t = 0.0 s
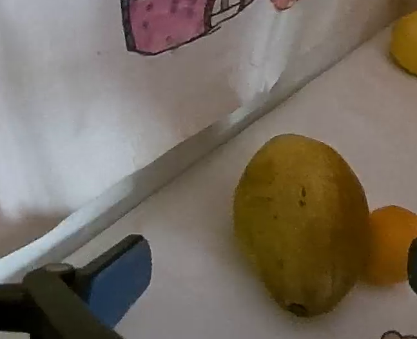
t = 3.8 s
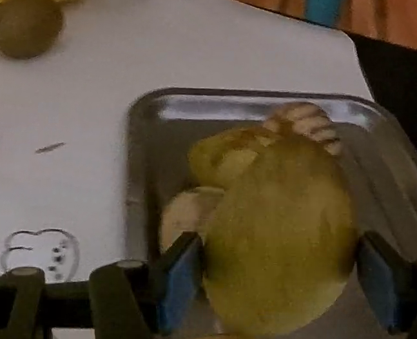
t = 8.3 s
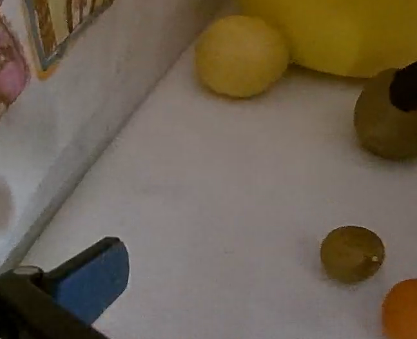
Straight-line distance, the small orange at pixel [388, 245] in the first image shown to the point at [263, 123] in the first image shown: 5 inches.
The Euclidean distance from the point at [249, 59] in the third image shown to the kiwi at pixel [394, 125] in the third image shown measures 4 inches.
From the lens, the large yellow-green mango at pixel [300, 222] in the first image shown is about 6 inches away.
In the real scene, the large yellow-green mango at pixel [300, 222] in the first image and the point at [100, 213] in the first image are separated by 3 inches, point to point.
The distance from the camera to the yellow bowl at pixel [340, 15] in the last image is 11 inches.
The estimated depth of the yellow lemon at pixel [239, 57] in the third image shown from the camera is 12 inches.
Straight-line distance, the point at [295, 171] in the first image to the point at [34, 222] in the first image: 4 inches.
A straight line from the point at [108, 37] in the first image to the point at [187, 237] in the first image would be 4 inches long.
